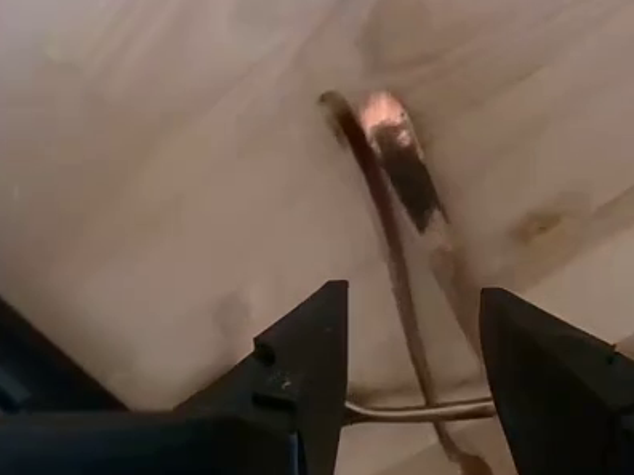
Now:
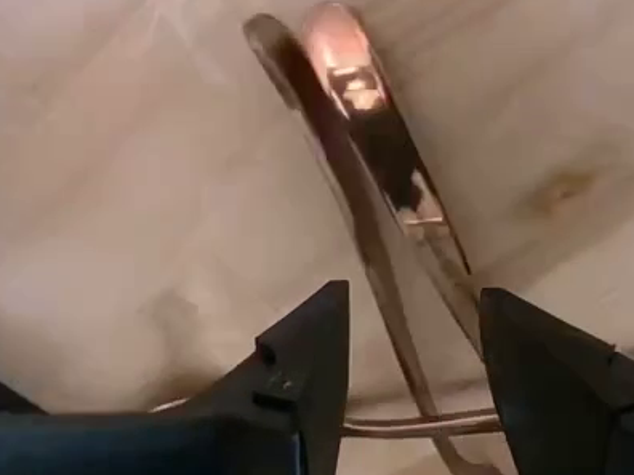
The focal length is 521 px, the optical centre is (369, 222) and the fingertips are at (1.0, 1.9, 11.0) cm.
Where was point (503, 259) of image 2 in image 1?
[493, 278]
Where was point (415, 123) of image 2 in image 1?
[434, 172]
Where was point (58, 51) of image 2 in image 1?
[178, 109]
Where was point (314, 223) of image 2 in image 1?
[351, 243]
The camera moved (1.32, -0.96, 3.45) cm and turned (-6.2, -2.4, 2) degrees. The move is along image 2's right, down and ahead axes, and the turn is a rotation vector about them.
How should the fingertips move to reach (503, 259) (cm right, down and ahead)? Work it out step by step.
Match in image 1: (493, 278)
Lens distortion: small
Corrected for the turn = (493, 278) rotated by (6.2, 2.4, -2) degrees = (517, 217)
Parallax in y = 217 − 259 = -42 px
Pixels from centre = 217 − 222 = -5 px
Depth = (focal length × move down − pixels from centre × move ahead) / parallax = (521 × (-0.96) − (-5) × 3.45) / (-42) = (-500.16 − (-17.25)) / (-42) = -482.91 / (-42) = 11.5 cm
Right of the camera = (x − centre x) × depth / focal length = (503 − 369) × 11.5 / 521 = 3.0 cm
Down from the camera = (y − centre y) × depth / focal length = (259 − 222) × 11.5 / 521 = 0.8 cm
Offset = (right, down, depth) − fingertips = (3.0, 0.8, 11.5) − (1.0, 1.9, 11.0) = (2.0, -1.1, 0.5) cm
Between the fingers? maybe
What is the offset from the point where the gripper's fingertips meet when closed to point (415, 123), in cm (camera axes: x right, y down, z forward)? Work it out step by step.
Match in image 1: (434, 172)
Lens distortion: small
Corrected for the turn = (434, 172) rotated by (6.2, 2.4, -2) degrees = (455, 111)
Parallax in x = 455 − 415 = 40 px
Pixels from centre = 455 − 369 = 86 px
Depth = (focal length × move right − pixels from centre × move ahead) / parallax = (521 × 1.32 − 86 × 3.45) / 40 = (687.72 − 296.7) / 40 = 391.02 / 40 = 9.8 cm
Right of the camera = (x − centre x) × depth / focal length = (415 − 369) × 9.8 / 521 = 0.9 cm
Down from the camera = (y − centre y) × depth / focal length = (123 − 222) × 9.8 / 521 = -1.9 cm
Offset = (right, down, depth) − fingertips = (0.9, -1.9, 9.8) − (1.0, 1.9, 11.0) = (-0.1, -3.8, -1.2) cm
Between the fingers? no
